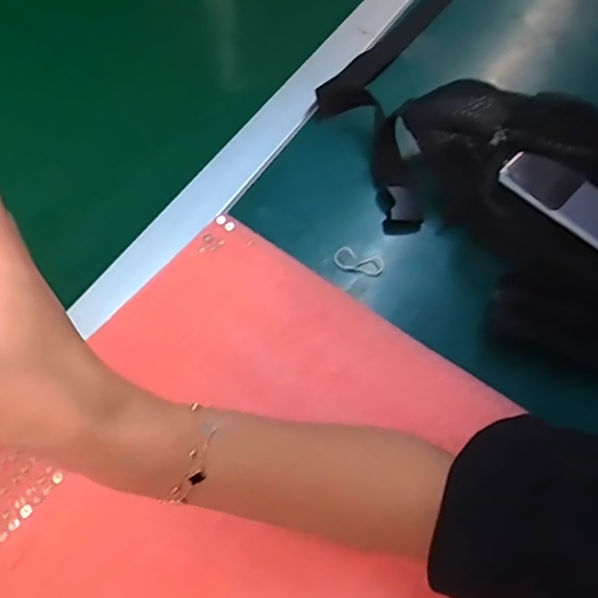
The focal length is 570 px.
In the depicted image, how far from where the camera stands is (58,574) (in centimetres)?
31.7

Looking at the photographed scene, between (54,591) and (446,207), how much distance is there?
0.377 m

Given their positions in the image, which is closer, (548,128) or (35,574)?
(35,574)

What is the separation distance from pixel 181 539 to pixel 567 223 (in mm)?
331

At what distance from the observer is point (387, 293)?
1.410 ft

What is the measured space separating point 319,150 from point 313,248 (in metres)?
0.095

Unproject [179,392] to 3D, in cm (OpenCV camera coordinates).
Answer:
(-8.0, 6.3, 38.0)

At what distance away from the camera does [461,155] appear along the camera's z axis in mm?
437

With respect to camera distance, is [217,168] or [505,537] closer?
[505,537]

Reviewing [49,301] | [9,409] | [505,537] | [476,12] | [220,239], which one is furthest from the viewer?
[476,12]

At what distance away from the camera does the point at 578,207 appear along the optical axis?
398mm

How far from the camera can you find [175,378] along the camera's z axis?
384 mm

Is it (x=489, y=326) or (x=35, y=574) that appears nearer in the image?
(x=35, y=574)

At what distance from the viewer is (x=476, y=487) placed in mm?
306

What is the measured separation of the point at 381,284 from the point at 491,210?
0.099m

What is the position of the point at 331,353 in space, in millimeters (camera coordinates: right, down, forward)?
(23, 38, 388)

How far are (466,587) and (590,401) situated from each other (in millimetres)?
174

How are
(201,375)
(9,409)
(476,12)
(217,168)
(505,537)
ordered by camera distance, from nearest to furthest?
(9,409) → (505,537) → (201,375) → (217,168) → (476,12)

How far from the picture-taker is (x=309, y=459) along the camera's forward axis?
0.266m

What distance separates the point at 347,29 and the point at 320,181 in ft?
0.697

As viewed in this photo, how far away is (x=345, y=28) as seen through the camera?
0.587m

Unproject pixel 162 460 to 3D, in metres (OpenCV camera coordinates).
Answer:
(-0.054, 0.064, 0.225)

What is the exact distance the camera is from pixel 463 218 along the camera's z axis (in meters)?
0.445
